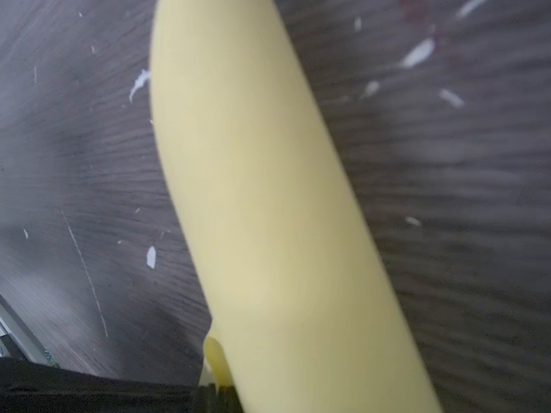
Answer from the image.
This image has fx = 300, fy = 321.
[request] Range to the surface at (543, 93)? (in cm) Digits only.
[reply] 5.1
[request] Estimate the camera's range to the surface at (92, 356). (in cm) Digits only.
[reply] 16.2
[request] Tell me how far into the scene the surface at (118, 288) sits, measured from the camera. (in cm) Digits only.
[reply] 13.2
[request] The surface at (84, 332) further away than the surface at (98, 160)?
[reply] yes
